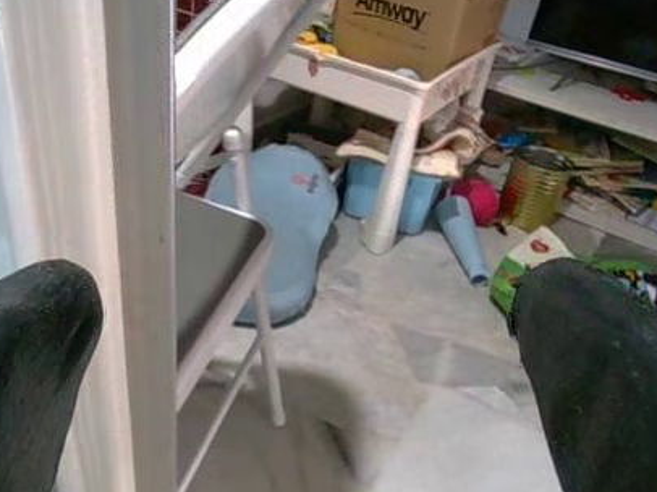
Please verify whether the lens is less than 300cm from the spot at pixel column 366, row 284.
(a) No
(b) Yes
b
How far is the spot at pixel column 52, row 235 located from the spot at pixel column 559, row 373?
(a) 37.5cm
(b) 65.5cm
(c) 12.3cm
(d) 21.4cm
d
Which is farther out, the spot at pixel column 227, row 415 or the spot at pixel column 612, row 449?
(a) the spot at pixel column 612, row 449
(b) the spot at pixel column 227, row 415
b
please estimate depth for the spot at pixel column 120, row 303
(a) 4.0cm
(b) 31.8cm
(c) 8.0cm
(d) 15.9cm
b
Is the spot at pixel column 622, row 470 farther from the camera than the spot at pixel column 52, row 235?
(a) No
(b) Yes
a
